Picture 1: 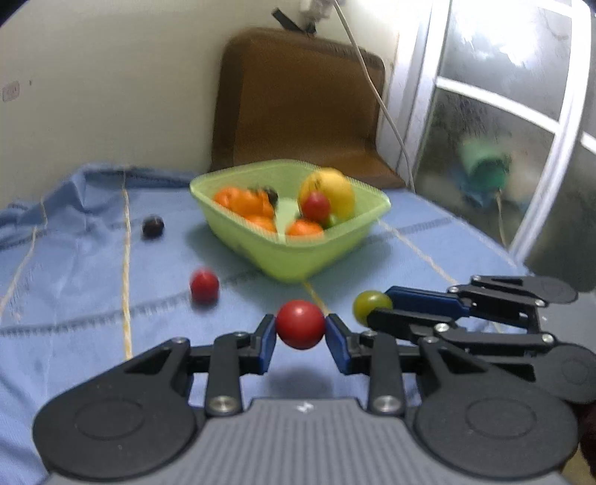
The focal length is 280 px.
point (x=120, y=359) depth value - 0.147 metres
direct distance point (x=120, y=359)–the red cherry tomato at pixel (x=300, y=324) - 0.127 metres
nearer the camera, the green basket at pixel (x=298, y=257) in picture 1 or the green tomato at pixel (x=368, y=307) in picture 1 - the green tomato
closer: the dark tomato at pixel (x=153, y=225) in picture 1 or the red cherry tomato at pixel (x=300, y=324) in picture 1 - the red cherry tomato
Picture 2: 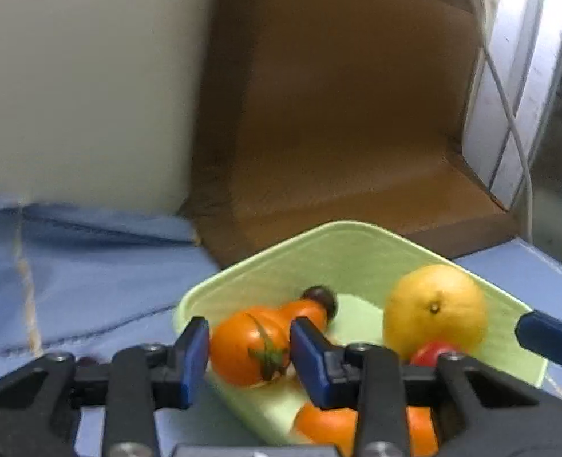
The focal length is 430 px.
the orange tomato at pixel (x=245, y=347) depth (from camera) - 0.203 metres
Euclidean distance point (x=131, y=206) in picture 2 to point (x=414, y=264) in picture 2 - 0.233 metres
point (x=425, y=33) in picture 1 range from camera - 0.431 metres
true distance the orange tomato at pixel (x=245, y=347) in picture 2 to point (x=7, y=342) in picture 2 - 0.148 metres
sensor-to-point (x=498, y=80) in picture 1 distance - 0.367 metres
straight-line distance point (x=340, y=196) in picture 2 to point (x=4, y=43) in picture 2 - 0.327 metres
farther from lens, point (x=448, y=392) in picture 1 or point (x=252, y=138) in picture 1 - point (x=252, y=138) in picture 1
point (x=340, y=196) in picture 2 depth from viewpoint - 0.419 metres
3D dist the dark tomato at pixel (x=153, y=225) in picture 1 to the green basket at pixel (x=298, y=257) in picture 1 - 0.167 metres
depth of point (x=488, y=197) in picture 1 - 0.485 metres
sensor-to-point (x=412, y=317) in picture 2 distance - 0.219 metres
